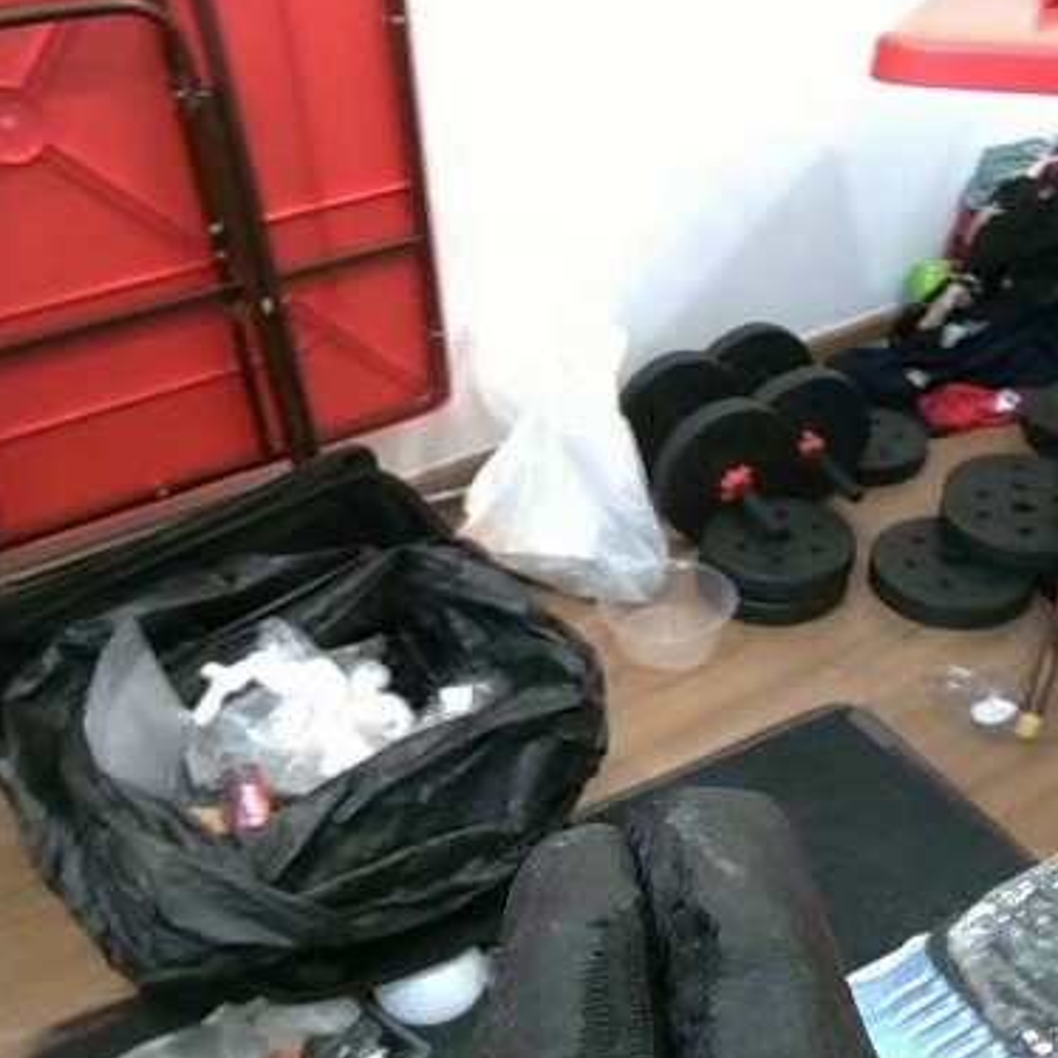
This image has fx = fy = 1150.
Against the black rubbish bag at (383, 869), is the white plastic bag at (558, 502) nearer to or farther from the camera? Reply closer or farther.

Farther.

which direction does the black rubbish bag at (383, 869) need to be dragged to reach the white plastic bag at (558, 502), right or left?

Right.

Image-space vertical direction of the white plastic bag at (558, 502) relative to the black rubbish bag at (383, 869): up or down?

Up.

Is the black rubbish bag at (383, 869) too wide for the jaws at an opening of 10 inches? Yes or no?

Yes.

